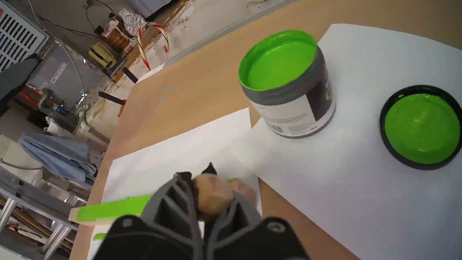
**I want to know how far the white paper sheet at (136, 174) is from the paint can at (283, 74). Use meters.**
0.264

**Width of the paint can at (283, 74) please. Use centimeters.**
6.4

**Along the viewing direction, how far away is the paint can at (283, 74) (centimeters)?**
16.2

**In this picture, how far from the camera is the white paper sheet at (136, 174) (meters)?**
0.328

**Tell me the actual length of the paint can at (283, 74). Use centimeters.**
9.9

